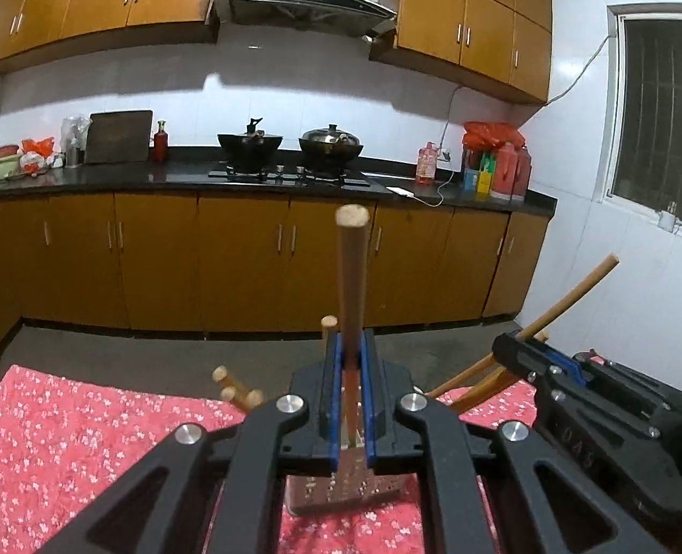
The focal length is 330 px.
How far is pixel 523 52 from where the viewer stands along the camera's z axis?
138.9 centimetres

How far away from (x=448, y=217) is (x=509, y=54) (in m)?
1.09

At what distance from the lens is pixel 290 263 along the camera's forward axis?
139.4cm

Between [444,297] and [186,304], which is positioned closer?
[186,304]

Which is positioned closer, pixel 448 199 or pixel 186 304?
pixel 186 304

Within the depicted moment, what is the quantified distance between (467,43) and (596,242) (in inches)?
50.34

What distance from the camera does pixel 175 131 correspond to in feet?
4.89

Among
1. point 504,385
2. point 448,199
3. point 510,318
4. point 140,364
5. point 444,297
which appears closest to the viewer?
point 504,385

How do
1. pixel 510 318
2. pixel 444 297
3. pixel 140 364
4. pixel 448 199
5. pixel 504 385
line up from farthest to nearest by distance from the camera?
pixel 510 318
pixel 444 297
pixel 448 199
pixel 140 364
pixel 504 385

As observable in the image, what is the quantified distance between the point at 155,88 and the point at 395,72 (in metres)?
1.38

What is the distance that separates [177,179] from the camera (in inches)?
45.66

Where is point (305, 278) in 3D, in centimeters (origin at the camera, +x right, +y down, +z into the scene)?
(-15.4, 0.5, 144.6)

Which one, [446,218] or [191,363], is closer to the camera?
[191,363]

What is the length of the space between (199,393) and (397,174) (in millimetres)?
1596

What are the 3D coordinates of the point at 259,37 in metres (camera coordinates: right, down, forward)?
(-0.454, -1.286, 1.388)

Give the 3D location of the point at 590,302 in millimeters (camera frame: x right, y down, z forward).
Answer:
(1362, 162, 1414)

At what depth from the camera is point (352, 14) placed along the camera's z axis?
1.16 m

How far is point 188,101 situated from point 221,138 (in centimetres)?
44.4

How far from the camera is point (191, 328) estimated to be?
4.645ft

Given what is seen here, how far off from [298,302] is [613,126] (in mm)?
1966

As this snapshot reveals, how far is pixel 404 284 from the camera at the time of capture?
5.240ft

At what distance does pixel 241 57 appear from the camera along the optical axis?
141.9cm

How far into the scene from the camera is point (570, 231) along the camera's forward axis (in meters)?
1.54
